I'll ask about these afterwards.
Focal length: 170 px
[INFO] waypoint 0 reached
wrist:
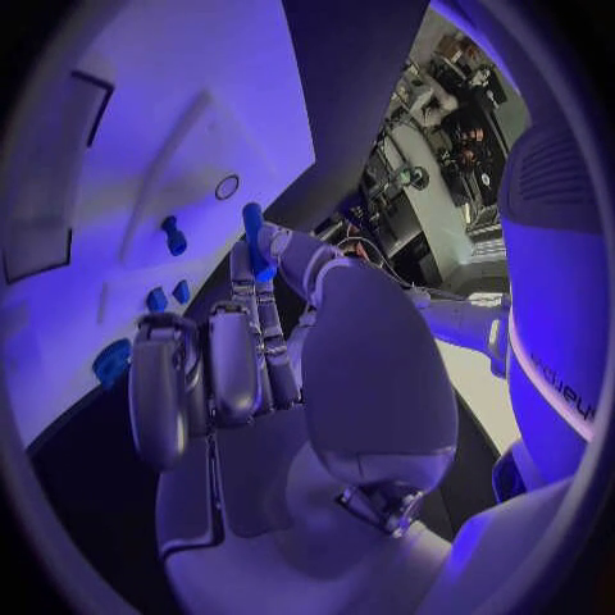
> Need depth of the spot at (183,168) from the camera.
7.5 centimeters
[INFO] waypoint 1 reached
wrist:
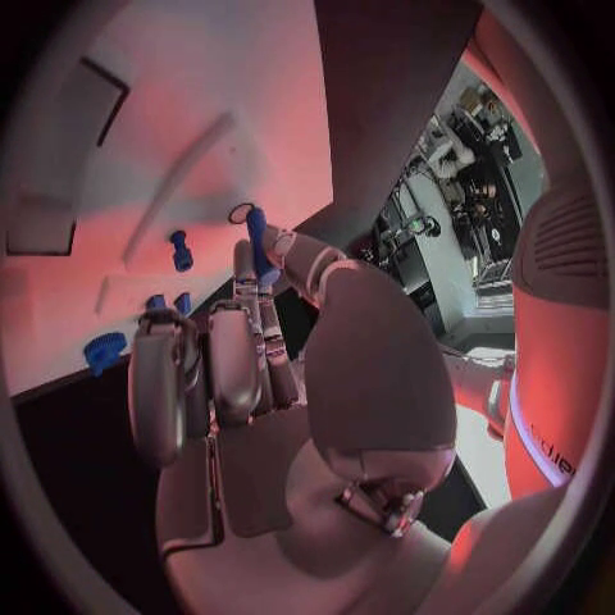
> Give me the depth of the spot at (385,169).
20.1 centimeters
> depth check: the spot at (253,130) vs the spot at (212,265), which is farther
The spot at (212,265)
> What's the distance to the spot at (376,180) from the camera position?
22.0 centimeters
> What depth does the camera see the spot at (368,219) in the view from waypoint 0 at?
54.5 centimeters
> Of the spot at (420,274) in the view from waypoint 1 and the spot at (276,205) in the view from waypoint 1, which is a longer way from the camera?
The spot at (420,274) in the view from waypoint 1
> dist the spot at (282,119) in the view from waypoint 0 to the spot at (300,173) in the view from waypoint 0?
10.1 centimeters
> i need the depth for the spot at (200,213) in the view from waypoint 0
11.9 centimeters
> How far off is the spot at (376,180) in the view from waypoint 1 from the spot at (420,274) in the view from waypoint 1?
146.0 centimeters
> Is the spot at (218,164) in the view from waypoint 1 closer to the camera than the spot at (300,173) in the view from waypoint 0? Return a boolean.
True
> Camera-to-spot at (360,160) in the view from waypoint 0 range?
31.2 centimeters
